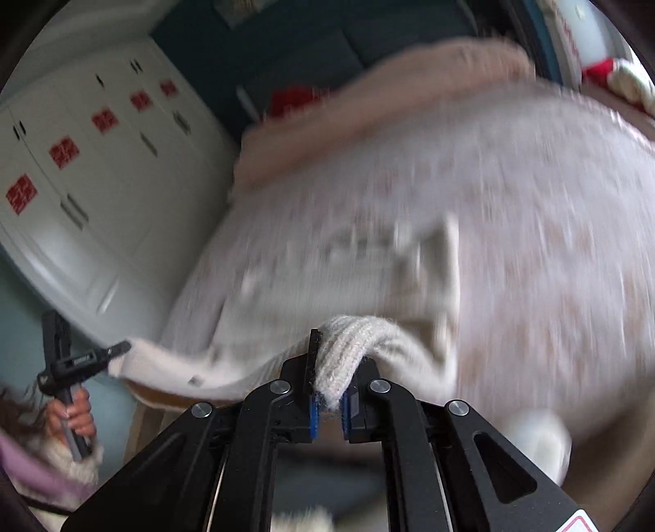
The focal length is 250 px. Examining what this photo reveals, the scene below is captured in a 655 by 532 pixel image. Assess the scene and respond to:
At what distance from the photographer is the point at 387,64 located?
3.343 feet

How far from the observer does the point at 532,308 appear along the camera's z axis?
243mm

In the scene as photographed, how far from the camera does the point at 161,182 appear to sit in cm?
137.2

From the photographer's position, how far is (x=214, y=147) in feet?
6.10

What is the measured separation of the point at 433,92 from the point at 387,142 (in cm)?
42.3

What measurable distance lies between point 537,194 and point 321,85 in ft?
5.67

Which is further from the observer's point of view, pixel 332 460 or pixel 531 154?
pixel 531 154

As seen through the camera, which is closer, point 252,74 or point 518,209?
point 518,209

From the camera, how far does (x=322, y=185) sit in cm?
80.4

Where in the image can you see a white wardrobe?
(82, 184)

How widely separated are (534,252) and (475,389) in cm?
22.1

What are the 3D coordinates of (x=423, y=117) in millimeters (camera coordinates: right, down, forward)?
(380, -640, 830)

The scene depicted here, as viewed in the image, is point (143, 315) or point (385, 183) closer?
point (385, 183)

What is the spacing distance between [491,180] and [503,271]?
0.25 m

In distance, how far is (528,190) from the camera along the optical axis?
0.36m

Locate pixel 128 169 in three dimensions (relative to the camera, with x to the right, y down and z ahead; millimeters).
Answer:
(-1280, -678, 1137)

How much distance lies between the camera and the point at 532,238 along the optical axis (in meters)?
0.30

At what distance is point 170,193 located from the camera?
144.1 cm
